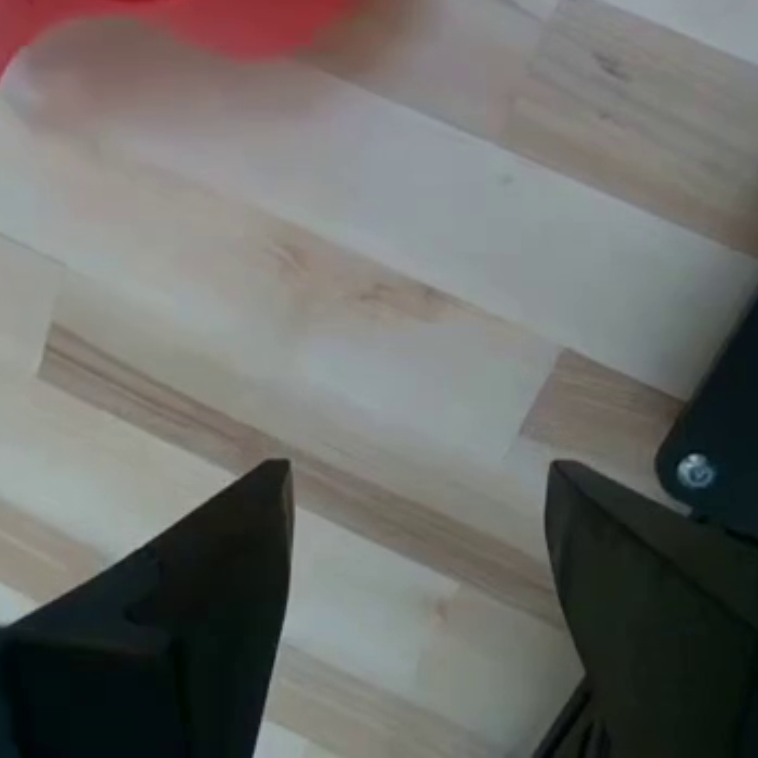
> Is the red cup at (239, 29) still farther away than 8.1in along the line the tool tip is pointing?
nope
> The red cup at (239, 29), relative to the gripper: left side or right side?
left
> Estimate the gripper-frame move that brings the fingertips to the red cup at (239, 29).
1.7in left, 3.0in up, 4.5in forward
